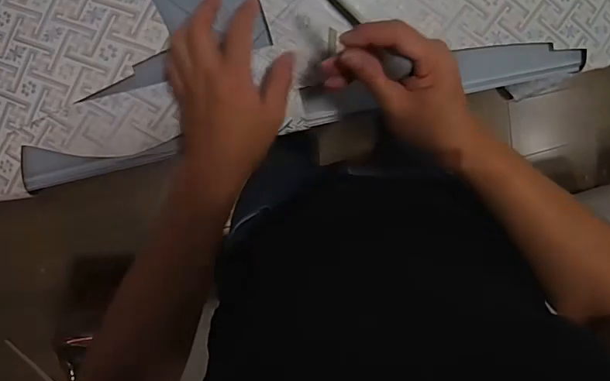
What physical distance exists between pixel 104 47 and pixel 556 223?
45.7cm

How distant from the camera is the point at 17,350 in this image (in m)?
1.44

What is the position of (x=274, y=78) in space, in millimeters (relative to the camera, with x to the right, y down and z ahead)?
(-27, -103, 429)

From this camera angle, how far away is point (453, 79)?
35.4 centimetres

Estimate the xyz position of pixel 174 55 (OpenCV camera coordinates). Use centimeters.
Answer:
(-11.6, -11.9, 40.3)

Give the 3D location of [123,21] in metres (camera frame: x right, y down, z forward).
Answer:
(-0.183, -0.170, 0.435)

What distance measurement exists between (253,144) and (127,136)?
15.4cm

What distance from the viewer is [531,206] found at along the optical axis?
0.36m

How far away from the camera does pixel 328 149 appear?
52.09 inches

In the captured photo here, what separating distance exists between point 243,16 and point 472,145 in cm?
22.0

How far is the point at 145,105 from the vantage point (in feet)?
1.53

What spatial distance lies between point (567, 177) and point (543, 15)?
1.16 meters

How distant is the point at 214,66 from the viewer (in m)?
0.39

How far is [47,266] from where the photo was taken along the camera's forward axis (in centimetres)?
148.8

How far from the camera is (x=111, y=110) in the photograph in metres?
0.46

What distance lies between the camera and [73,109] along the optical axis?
46.0 centimetres
